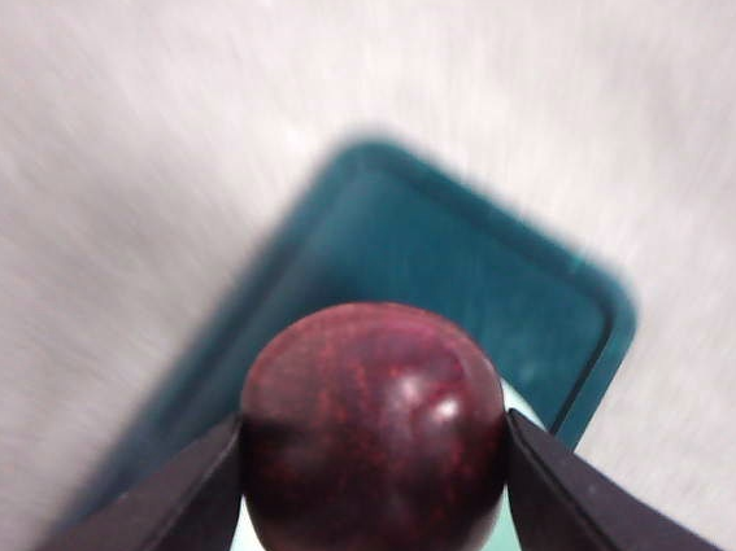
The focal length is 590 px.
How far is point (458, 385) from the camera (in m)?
0.11
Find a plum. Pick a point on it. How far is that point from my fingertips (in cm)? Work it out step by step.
Where the fingertips would meet: at (381, 428), depth ~ 12.3 cm
Plum: at (375, 444), depth ~ 10.0 cm
Forward = object depth - fingertip depth = 10.0 - 12.3 = -2.3 cm
Right of the fingertips ~ -0.1 cm
Down from the fingertips ~ -0.3 cm
Total distance = sqrt(forward**2 + right**2 + down**2) = sqrt((-2.3)**2 + (-0.1)**2 + (-0.3)**2) = 2.3 cm
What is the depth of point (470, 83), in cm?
30.9
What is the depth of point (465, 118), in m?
0.30
